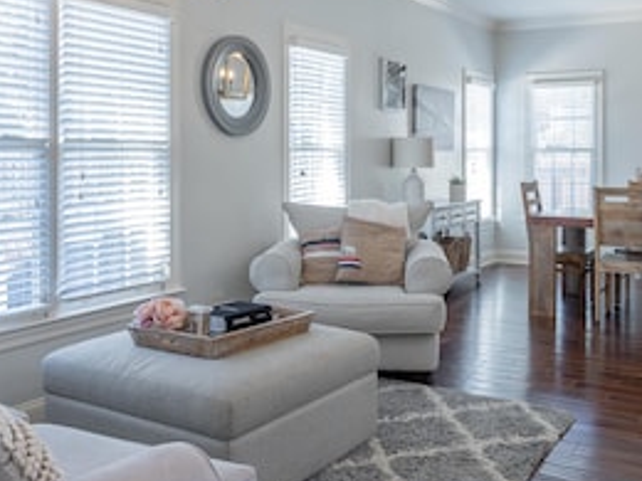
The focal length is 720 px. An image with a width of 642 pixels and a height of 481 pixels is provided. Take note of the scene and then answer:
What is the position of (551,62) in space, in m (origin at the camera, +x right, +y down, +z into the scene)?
(2.61, -2.01, 7.74)

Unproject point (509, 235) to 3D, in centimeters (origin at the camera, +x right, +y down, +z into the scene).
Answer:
(219, -8, 813)

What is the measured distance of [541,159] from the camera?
7927 millimetres

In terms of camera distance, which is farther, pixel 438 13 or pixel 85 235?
pixel 438 13

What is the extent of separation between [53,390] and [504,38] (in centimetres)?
666

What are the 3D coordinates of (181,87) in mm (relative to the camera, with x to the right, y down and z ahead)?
(-795, -898, 4139)

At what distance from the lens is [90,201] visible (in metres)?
3.72

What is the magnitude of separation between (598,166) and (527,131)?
2.90ft

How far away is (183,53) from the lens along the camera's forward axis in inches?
163

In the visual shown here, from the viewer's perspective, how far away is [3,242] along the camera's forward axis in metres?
3.35

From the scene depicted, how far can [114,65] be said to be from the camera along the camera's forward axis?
3.75 meters

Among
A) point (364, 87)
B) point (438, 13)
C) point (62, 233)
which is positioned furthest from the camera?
point (438, 13)

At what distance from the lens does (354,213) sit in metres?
4.74

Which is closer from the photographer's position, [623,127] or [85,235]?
[85,235]

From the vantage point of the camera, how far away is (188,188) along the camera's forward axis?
4.29 metres

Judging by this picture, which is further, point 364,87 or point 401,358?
point 364,87

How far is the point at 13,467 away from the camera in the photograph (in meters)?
1.43

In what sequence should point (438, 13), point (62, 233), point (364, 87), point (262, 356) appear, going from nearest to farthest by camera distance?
point (262, 356) < point (62, 233) < point (364, 87) < point (438, 13)

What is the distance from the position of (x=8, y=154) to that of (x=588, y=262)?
442 cm

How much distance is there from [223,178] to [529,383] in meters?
2.18

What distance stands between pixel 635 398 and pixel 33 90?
3.32 meters

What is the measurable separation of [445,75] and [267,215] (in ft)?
9.99

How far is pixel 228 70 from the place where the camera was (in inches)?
175
